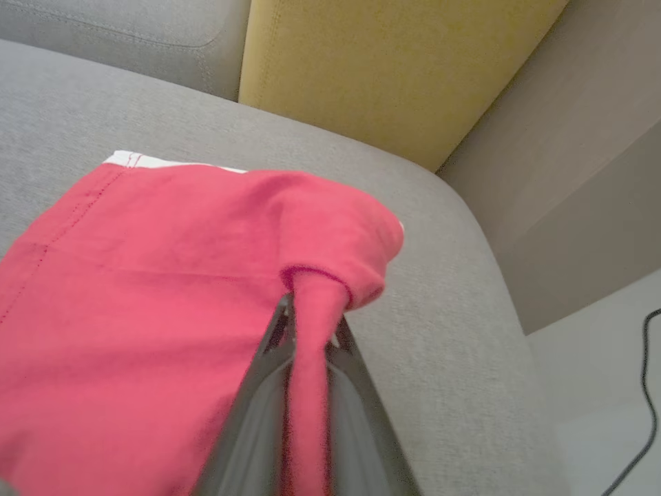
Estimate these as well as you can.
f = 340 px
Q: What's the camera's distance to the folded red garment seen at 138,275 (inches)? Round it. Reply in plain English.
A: The folded red garment seen at 138,275 sits about 6 inches away.
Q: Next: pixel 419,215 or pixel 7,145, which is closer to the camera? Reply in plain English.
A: Pixel 7,145, I think.
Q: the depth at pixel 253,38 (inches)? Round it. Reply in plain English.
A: Looks like 15 inches.
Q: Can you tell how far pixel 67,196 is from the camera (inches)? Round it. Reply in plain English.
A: 7 inches.
